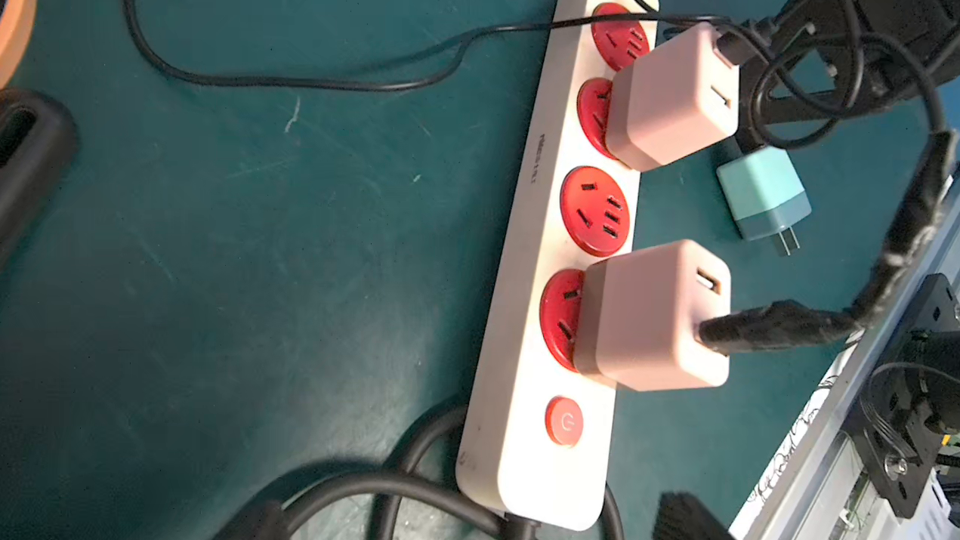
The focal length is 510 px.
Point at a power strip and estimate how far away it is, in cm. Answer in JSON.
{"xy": [539, 412], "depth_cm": 17.4}
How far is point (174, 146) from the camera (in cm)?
16.5
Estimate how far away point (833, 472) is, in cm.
30.0
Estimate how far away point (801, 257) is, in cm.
32.8
